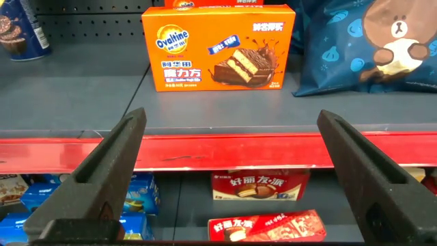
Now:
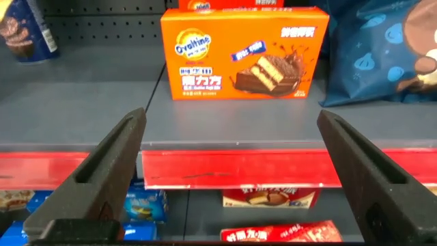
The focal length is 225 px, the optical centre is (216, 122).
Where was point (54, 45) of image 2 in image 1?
[46, 42]
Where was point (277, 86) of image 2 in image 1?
[253, 78]
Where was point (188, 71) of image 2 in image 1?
[169, 64]
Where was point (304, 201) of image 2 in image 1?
[291, 193]
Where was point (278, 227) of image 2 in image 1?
[264, 216]
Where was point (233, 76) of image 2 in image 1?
[212, 69]
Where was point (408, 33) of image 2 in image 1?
[367, 27]
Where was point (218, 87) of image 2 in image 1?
[198, 79]
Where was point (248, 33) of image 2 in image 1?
[223, 28]
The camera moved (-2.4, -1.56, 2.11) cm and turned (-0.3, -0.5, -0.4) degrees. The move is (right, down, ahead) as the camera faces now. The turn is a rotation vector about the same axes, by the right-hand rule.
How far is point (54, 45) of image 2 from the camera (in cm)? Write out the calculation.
Match in image 1: (46, 42)
Lens distortion: small
Without the rotation = (46, 42) rotated by (0.3, 0.5, 0.4) degrees = (49, 40)
Disparity in x = 49 - 54 = -5 px, too small to triangulate
Depth: about 39.6 cm
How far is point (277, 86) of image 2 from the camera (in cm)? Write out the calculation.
Match in image 1: (253, 78)
Lens distortion: small
Without the rotation = (253, 78) rotated by (0.3, 0.5, 0.4) degrees = (255, 77)
Disparity in x = 255 - 277 = -22 px
Pixels from centre = 255 - 216 = 39 px
Depth = (focal length * move right - pixels from centre * move ahead) / disparity = (225 * (-2.4) - 39 * 2.11) / (-22) = (-540 - 82.29) / (-22) = -622.29 / (-22) = 28.3 cm
